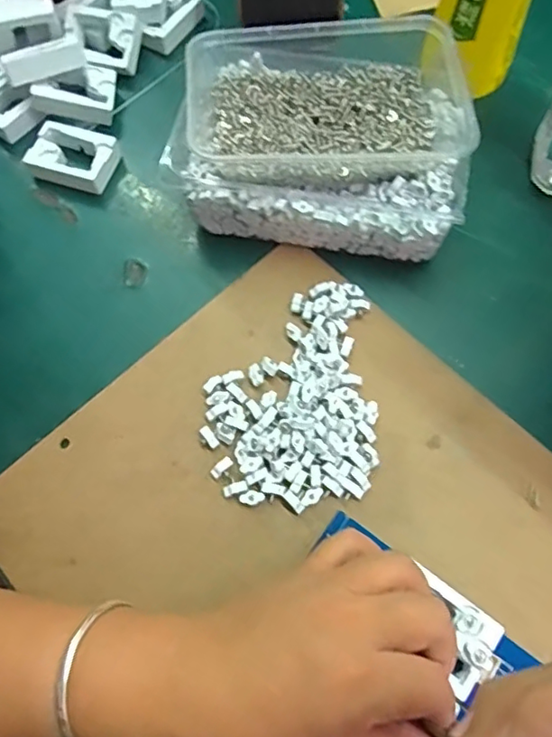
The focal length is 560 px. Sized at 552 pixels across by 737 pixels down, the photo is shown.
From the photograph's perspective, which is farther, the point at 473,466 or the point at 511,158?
the point at 511,158

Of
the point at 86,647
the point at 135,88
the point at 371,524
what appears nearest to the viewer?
the point at 86,647

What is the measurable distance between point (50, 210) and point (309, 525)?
27.8 cm

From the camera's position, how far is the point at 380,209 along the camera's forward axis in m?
0.340

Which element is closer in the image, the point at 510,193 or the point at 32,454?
the point at 32,454

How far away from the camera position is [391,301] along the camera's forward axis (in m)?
0.359

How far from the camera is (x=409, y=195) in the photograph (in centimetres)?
34.0

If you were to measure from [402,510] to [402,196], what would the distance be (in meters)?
0.187

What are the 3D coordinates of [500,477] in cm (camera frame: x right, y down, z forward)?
(12.7, 6.2, 31.6)

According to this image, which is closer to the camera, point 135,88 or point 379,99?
point 379,99

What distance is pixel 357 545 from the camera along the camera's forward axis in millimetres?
271

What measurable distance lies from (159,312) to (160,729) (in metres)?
0.228

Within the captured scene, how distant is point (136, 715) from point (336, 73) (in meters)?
0.373

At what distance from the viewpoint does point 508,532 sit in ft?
0.994

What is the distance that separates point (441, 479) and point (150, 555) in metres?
0.168

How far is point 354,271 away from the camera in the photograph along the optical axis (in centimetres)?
36.6

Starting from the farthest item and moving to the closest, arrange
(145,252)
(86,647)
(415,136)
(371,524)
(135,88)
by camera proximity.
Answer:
(135,88) → (145,252) → (415,136) → (371,524) → (86,647)

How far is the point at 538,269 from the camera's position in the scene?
0.367 metres

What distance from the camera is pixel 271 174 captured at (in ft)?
1.104

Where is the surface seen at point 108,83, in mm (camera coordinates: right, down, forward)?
(-126, -214, 418)

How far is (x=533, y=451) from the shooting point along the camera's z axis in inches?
12.84

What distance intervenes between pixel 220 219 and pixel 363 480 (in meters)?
0.187

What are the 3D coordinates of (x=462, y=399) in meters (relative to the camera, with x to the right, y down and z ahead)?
(0.113, 0.019, 0.338)
